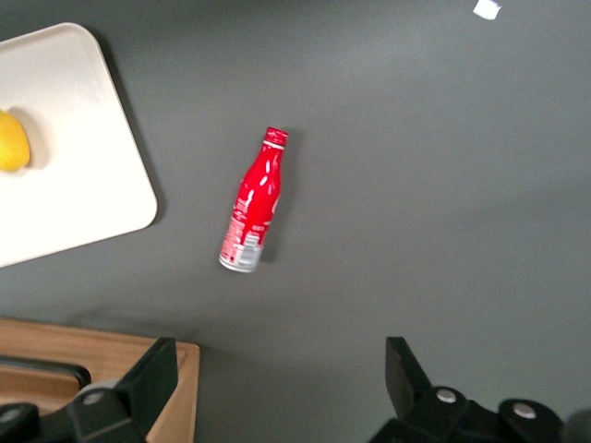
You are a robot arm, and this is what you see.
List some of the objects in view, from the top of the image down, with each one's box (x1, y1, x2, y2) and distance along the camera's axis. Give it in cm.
1. white tray: [0, 23, 157, 267]; 47.8 cm
2. yellow lemon: [0, 111, 30, 172]; 44.0 cm
3. red bottle: [219, 127, 288, 272]; 43.6 cm

